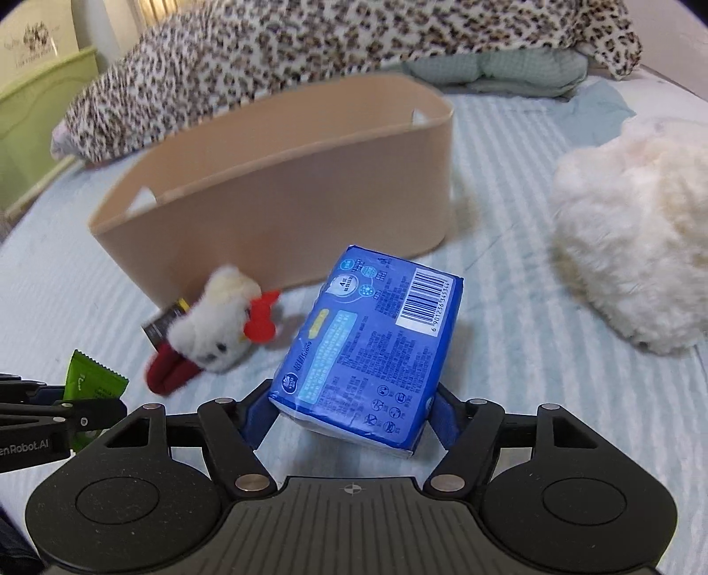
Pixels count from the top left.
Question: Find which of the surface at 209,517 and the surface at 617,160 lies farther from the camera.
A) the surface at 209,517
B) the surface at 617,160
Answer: B) the surface at 617,160

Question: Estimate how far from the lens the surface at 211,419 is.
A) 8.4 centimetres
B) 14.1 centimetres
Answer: A) 8.4 centimetres

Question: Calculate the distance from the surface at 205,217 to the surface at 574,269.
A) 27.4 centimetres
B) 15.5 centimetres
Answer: A) 27.4 centimetres

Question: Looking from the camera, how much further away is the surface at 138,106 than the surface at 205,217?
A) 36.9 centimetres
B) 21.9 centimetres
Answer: A) 36.9 centimetres

